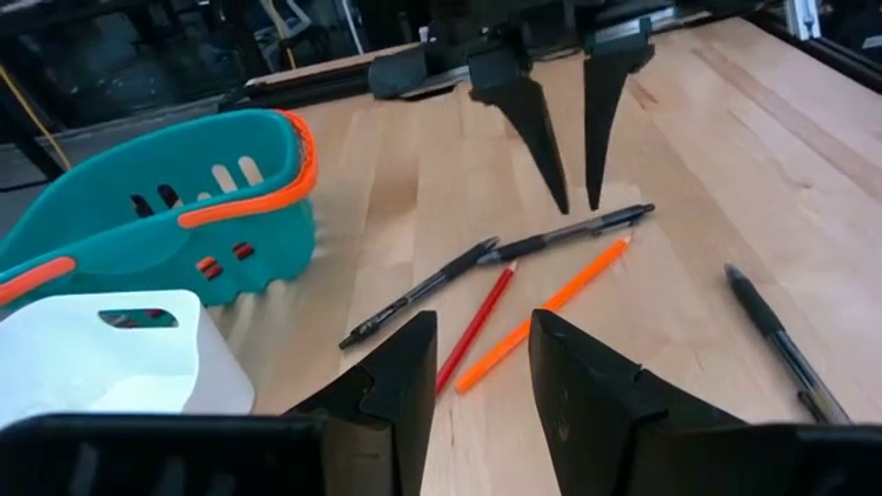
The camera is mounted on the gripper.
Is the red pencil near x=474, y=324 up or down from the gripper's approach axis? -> Down.
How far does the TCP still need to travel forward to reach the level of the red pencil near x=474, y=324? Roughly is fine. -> 16 cm.
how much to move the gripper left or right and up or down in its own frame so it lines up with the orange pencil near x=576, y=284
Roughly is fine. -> Right 8 cm; down 7 cm.
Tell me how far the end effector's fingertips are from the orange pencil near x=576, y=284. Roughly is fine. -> 21 cm.
